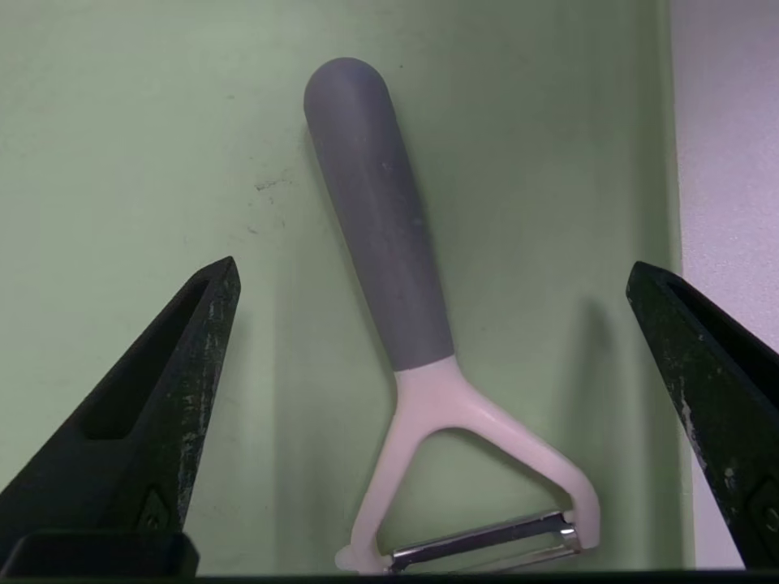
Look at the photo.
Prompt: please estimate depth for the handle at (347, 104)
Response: 13.3 centimetres.

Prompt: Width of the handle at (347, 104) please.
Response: Around 2.1 centimetres, I'd say.

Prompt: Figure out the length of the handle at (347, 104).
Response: Roughly 8.2 centimetres.

